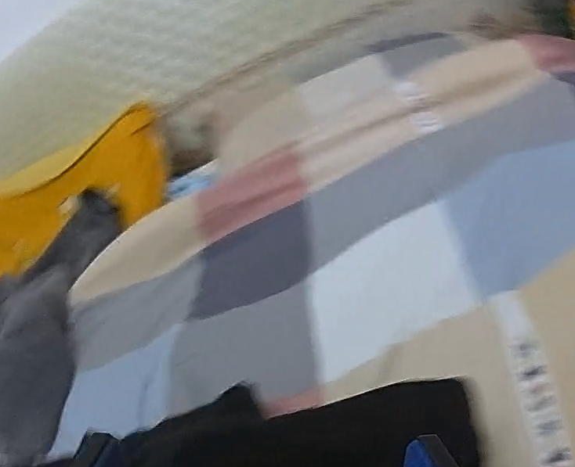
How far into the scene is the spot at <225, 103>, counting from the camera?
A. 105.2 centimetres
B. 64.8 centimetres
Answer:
A
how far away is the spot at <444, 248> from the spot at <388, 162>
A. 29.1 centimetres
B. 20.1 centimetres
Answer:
B
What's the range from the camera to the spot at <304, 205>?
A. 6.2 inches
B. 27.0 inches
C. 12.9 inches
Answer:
B
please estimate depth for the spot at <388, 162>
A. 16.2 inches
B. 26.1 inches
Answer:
B
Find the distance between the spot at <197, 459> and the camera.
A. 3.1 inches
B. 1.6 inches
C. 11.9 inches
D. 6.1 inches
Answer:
C
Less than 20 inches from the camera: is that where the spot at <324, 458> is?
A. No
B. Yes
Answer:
B
